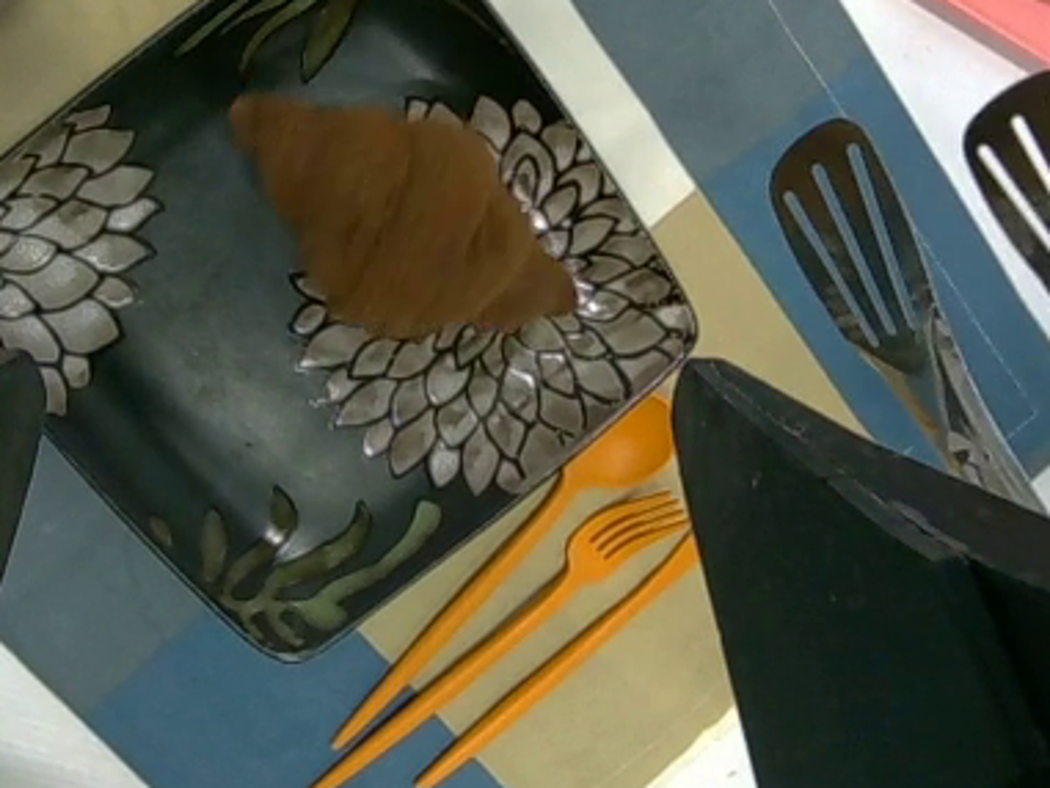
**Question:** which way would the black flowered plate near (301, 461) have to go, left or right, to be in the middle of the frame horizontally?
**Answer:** right

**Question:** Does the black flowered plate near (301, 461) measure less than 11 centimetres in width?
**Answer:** Nope.

